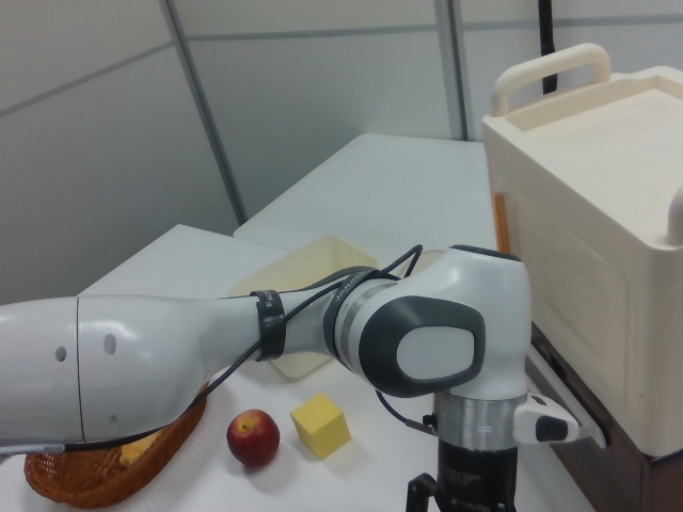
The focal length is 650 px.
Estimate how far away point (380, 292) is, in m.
0.56
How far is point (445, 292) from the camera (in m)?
0.55
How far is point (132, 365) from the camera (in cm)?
44.9
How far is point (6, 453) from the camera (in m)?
0.45
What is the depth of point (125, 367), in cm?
44.6
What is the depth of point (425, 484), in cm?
66.2
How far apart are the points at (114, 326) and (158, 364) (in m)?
0.04
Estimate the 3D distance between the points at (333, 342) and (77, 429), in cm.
23.1
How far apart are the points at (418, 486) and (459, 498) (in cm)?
7.0
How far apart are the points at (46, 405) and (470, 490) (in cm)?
37.0
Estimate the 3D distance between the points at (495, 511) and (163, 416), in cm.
32.7
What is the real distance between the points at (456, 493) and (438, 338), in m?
0.17
